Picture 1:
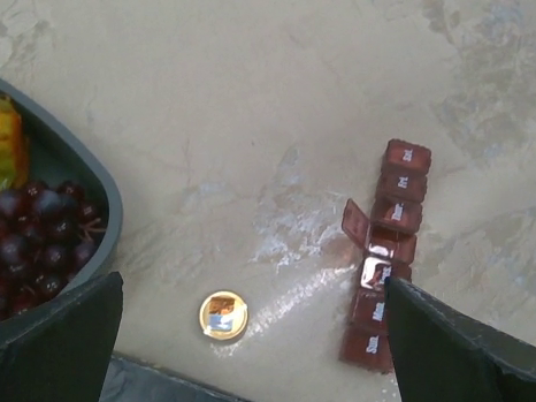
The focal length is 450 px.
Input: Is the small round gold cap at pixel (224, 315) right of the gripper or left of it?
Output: left
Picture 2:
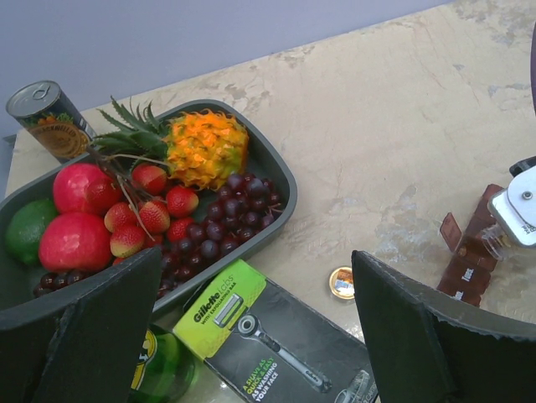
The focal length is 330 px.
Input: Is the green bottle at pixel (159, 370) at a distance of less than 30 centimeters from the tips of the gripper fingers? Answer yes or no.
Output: Yes.
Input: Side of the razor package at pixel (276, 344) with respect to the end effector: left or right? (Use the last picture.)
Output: right
